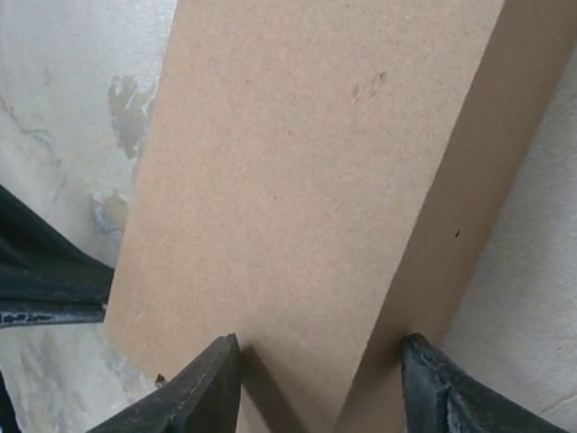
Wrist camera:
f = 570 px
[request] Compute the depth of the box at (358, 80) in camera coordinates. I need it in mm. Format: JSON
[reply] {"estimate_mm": 123}
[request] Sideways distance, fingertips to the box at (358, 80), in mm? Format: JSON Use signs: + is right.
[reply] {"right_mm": 7}
